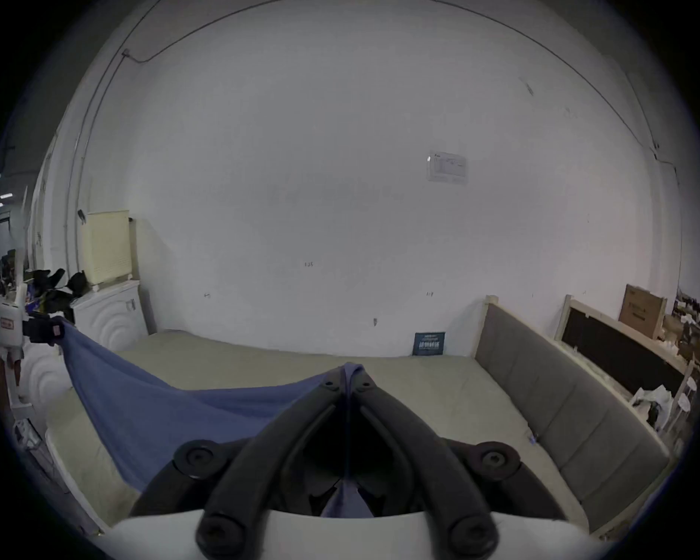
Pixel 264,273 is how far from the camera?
About 103.5 centimeters.
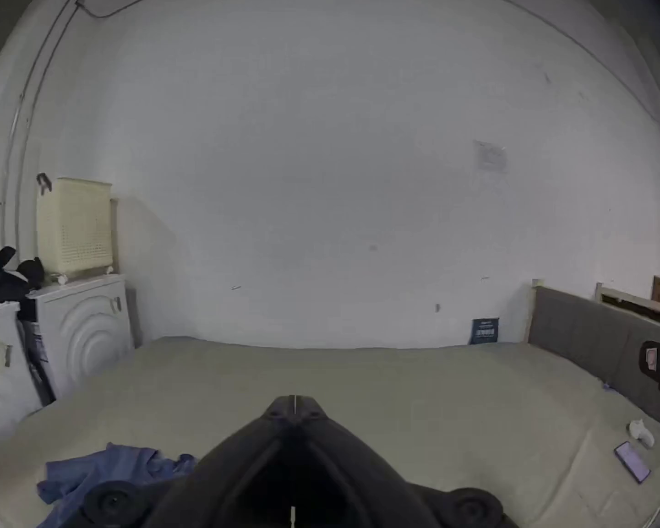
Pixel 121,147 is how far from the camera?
About 109.9 centimeters.
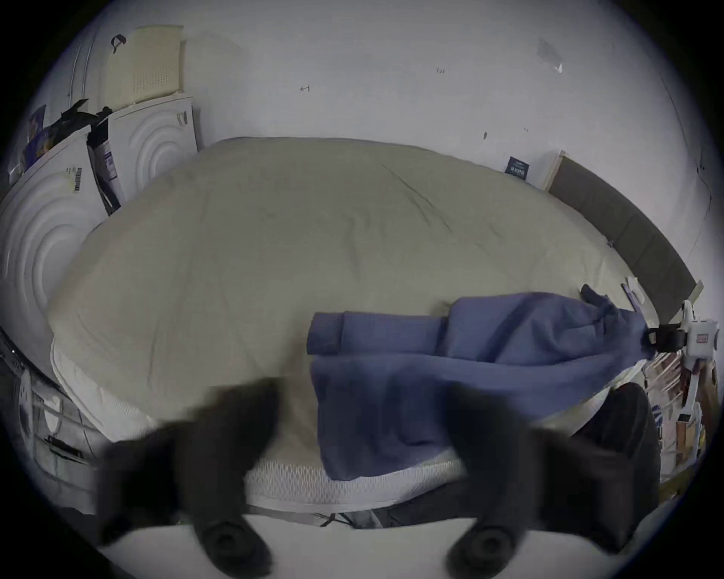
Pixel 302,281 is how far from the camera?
About 22.1 centimeters.
